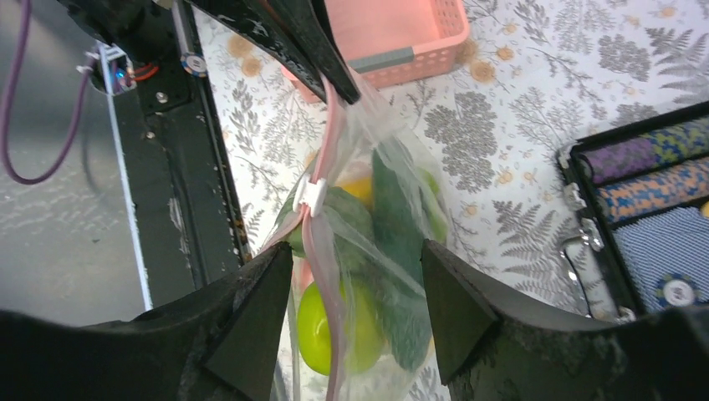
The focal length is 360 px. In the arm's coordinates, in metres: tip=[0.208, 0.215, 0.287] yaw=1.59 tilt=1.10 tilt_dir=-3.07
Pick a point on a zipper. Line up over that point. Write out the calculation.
Zipper: pixel (322, 276)
Going straight down, the gripper lands at: (382, 273)
Offset right in the picture ≈ -0.011 m
Offset up in the picture ≈ -0.012 m
Picture right, in the arm's axes = (cos(yaw), sin(yaw)) = (cos(1.59), sin(1.59)) = (-0.019, 1.000)
Picture up, in the arm's axes = (-sin(yaw), cos(yaw)) = (-1.000, -0.019)
Move = offset right * picture right + offset up * picture up = -0.011 * (-0.019, 1.000) + (-0.012) * (-1.000, -0.019) = (0.012, -0.011) m
New position = tip + move = (0.208, 0.215) + (0.012, -0.011) = (0.220, 0.204) m
Length of the move = sqrt(0.012^2 + (-0.011)^2) = 0.016 m
Lined up already (within 0.02 m)? 0.016 < 0.02, so yes
